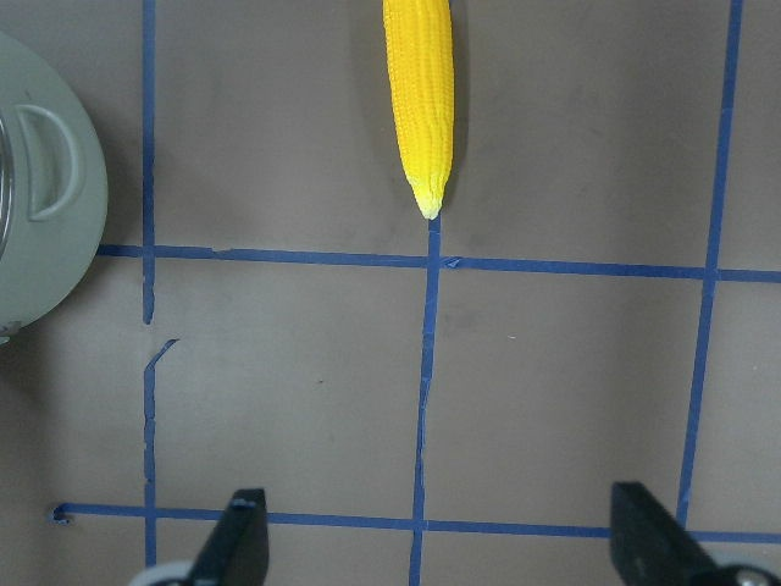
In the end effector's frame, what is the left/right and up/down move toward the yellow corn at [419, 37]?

right: 0.5 cm, up: 22.0 cm

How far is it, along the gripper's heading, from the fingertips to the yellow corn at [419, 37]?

28.1 cm

